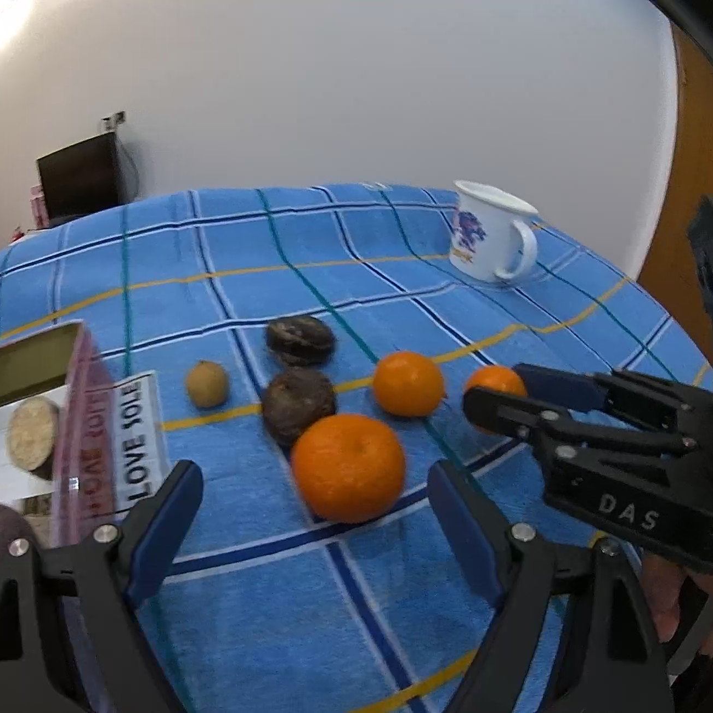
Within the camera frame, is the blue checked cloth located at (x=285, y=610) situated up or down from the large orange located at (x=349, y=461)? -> down
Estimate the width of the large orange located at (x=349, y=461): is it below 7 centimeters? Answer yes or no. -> yes
